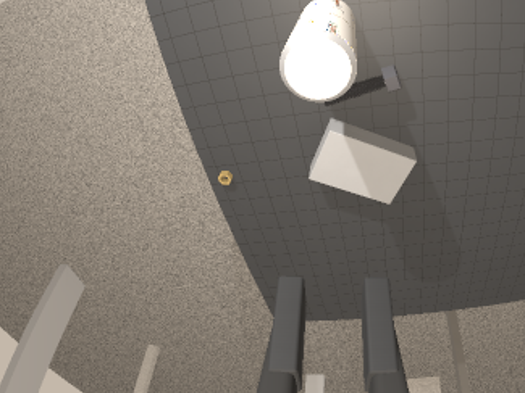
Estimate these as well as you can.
Work out whether point [241, 141] or the can seen at [320, 52] is the more distant one.
Point [241, 141]
Check: point [36, 213] nearer than 5000 mm to camera? Yes or no?
Yes
Which of these two is further from the camera: point [293, 63], the bolt seen at [372, 84]?
The bolt seen at [372, 84]
depth of the box seen at [361, 161]
403 mm
